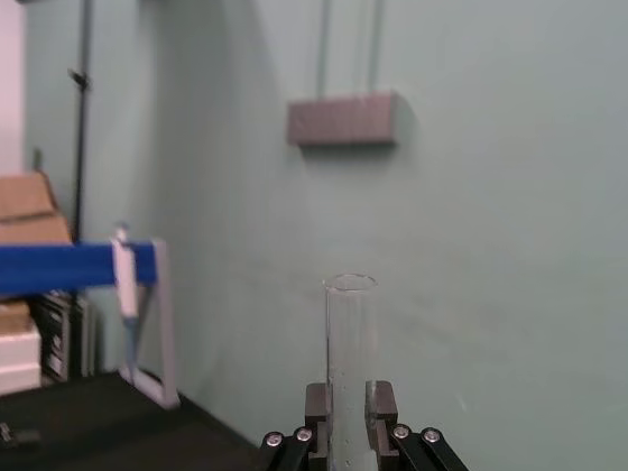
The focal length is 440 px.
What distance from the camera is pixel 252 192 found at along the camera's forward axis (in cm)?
108.8

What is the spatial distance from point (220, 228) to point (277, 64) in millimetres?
439

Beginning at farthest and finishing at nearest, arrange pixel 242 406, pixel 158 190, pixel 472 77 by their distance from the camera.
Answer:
pixel 158 190
pixel 242 406
pixel 472 77

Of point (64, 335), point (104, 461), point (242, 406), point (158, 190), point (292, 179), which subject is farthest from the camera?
point (64, 335)

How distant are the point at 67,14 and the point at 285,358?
5.974 feet

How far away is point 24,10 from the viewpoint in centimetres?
229.9

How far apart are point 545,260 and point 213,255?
82.9cm

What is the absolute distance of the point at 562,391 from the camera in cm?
62.6

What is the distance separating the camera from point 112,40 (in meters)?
1.611

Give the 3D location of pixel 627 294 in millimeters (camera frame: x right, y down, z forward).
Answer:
(418, 79, 574)

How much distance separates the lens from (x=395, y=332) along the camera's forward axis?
2.678ft

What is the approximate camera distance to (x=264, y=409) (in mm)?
1072

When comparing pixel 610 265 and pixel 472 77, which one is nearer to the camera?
pixel 610 265

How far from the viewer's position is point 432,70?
765 millimetres

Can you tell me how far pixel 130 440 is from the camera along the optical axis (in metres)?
0.638

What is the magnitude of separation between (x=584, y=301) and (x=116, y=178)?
1500 millimetres

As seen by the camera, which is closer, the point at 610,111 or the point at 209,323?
the point at 610,111

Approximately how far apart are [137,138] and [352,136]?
0.939 metres

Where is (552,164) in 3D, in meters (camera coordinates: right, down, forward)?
(0.349, -0.104, 0.637)

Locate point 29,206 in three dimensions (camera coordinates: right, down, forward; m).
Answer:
(-1.050, -0.106, 1.640)

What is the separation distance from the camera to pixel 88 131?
1.762 metres

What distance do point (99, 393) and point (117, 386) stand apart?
0.035 m

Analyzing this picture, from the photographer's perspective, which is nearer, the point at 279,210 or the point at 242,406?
the point at 279,210
